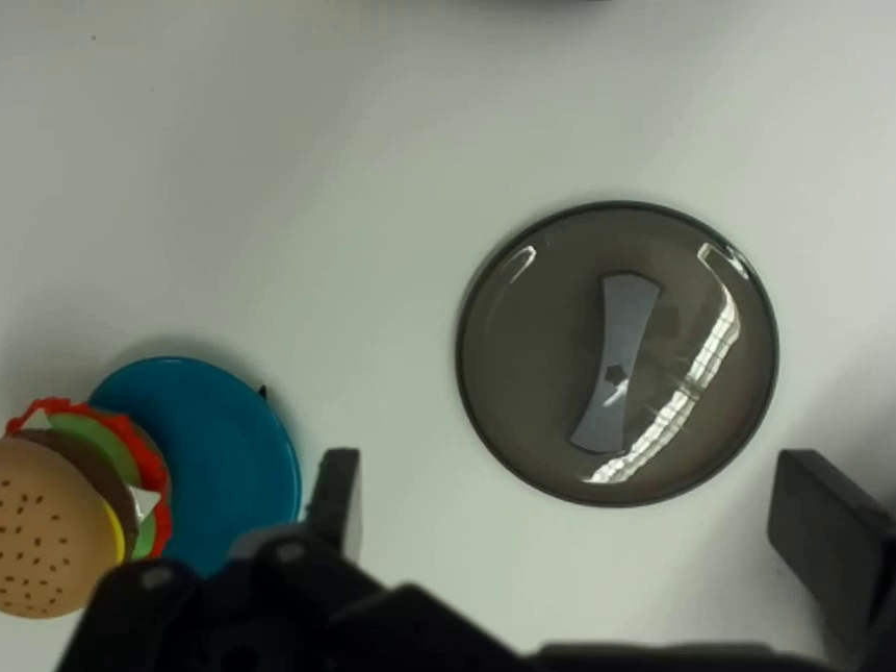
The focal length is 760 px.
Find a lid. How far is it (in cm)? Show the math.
Location: (617, 329)
Opposite edges: (457, 354), (777, 354)
Apparent span = 777 − 457 = 320 px
Actual span ≈ 11.5 cm
Distance = focal length × actual span / apparent span = 760 × 11.5 / 320 = 27.3 cm
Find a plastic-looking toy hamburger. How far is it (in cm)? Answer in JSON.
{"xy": [53, 512], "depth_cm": 25.9}
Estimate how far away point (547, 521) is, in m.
0.31
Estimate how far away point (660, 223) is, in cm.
26.7
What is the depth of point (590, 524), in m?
0.30
